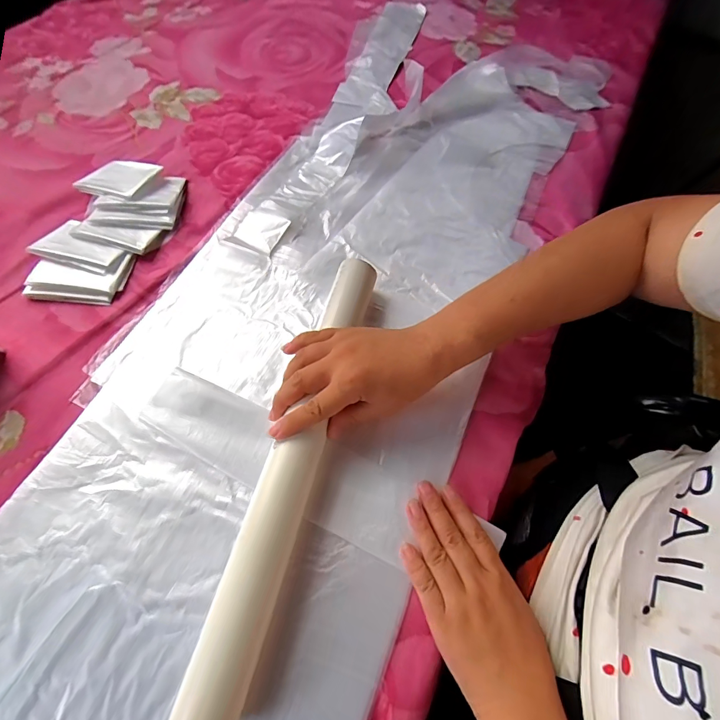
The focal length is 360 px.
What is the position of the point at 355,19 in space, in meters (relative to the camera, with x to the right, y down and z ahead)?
(-0.007, -0.573, 0.613)

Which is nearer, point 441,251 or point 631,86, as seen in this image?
point 441,251

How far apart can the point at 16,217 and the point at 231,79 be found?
347 millimetres

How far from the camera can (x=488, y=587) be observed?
25.8cm

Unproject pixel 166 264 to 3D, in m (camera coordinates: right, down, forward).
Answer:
(-0.207, -0.102, 0.388)

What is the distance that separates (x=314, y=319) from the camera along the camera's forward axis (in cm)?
36.4

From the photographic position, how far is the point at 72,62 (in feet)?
1.779

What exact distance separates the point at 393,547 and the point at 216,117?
0.572 m

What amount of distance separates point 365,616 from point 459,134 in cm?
54.9

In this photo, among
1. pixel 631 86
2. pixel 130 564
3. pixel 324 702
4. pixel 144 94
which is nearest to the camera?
pixel 324 702

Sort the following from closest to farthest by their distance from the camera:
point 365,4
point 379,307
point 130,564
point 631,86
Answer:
point 130,564, point 379,307, point 631,86, point 365,4

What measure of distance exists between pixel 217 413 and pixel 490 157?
459 mm

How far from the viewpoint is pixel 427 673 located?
0.824 feet

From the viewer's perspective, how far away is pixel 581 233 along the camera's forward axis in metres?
0.294

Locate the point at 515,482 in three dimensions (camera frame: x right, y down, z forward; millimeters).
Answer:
(163, 129, 381)

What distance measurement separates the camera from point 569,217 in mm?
434

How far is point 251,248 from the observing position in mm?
386

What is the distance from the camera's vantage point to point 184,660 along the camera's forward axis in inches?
9.55

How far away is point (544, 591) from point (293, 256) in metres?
0.377

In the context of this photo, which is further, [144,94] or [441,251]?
[144,94]

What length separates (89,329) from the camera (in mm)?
349

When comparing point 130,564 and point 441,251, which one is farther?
point 441,251

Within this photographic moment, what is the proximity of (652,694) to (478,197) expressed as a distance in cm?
44.7
